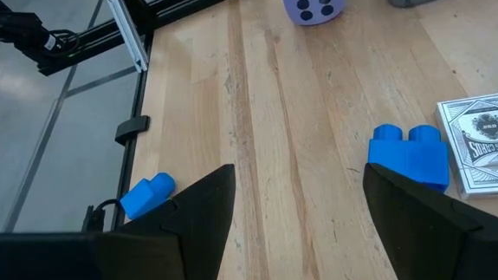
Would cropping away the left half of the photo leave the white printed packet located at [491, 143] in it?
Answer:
yes
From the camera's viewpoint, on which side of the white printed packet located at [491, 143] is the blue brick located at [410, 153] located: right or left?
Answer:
left
